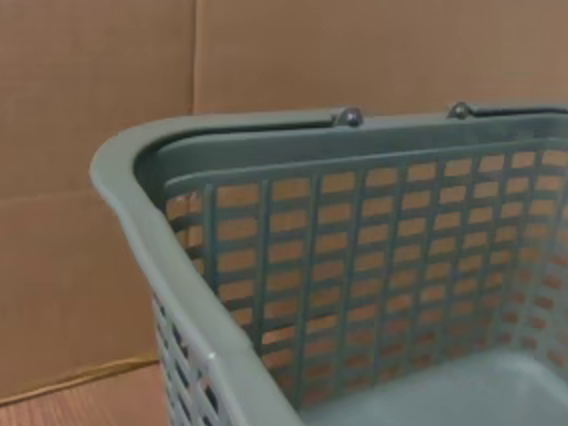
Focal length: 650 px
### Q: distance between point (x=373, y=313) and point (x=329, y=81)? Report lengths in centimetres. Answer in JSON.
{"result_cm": 19.7}

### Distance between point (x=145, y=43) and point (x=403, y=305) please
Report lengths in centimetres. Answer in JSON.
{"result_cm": 27.3}

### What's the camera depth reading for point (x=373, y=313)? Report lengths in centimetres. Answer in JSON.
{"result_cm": 50.5}

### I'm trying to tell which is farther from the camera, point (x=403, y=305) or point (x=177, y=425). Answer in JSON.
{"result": "point (x=403, y=305)"}

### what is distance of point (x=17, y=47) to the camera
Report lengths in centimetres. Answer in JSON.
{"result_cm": 43.3}

